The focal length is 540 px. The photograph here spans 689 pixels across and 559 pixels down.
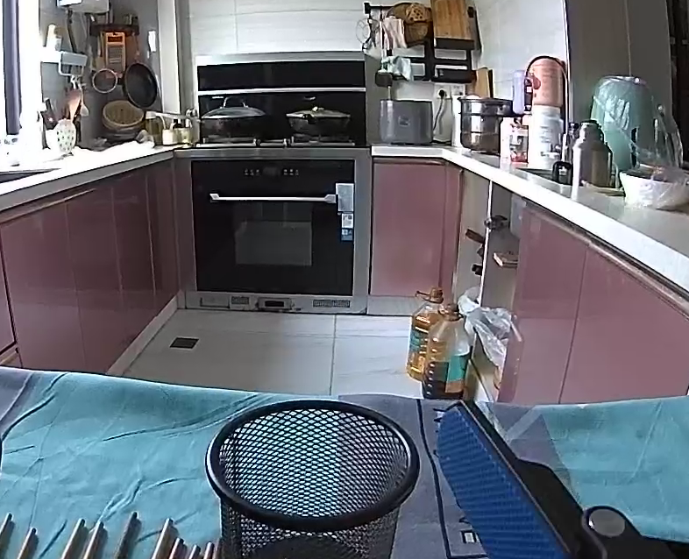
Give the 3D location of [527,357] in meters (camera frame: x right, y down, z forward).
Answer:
(0.470, 0.196, 1.306)

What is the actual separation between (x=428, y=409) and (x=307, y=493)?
193 mm

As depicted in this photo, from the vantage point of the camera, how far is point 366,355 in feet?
7.134

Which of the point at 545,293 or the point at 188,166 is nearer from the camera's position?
the point at 545,293

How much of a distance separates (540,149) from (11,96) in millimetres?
2212

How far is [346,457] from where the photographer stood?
0.242 m

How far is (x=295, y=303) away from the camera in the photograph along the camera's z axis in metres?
2.563

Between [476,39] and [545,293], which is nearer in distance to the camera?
[545,293]

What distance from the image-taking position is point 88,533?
0.875ft

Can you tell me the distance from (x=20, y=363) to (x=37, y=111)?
1.438 m

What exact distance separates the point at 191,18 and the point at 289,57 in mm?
622

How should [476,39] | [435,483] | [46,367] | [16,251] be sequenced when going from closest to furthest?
[435,483] → [16,251] → [46,367] → [476,39]

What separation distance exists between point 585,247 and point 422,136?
1637 millimetres

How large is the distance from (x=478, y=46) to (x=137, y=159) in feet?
6.221

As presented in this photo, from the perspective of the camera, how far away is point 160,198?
7.576 feet

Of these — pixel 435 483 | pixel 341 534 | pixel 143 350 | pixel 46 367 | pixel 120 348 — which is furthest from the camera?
pixel 143 350

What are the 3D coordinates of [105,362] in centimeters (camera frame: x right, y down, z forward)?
(-80.6, 29.2, 169.9)

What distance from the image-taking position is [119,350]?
1821 mm

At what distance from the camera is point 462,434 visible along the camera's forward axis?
0.364ft

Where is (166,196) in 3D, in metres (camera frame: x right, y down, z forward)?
(-0.804, -0.379, 2.336)

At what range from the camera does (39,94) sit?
2025mm

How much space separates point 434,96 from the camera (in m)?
2.764

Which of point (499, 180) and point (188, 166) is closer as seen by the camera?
point (499, 180)
